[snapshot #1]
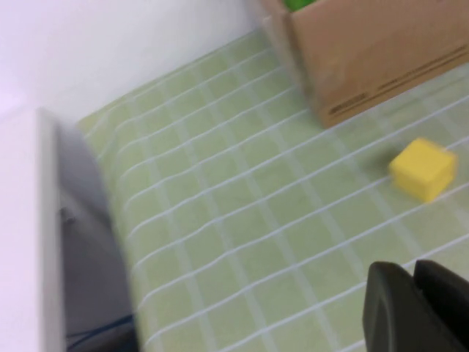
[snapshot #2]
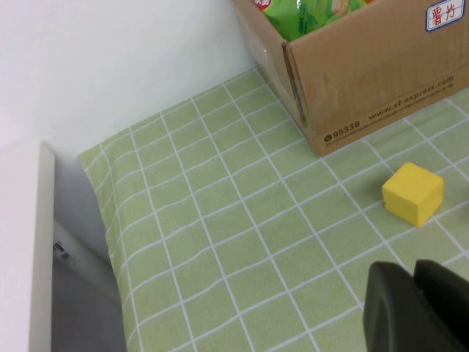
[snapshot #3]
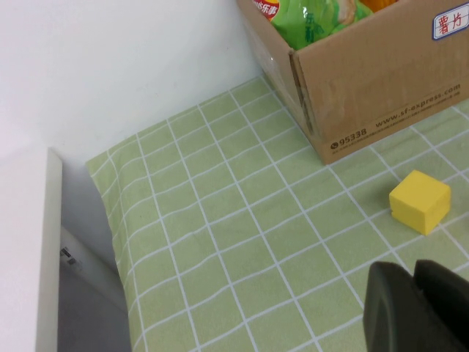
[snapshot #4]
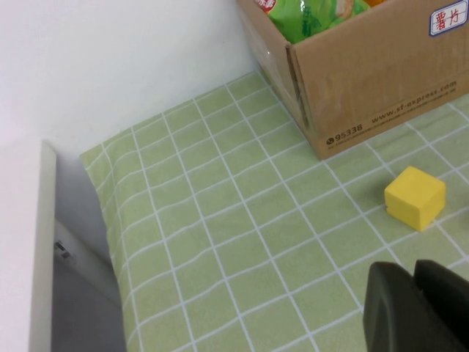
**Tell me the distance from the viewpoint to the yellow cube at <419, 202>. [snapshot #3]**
383 millimetres from the camera.

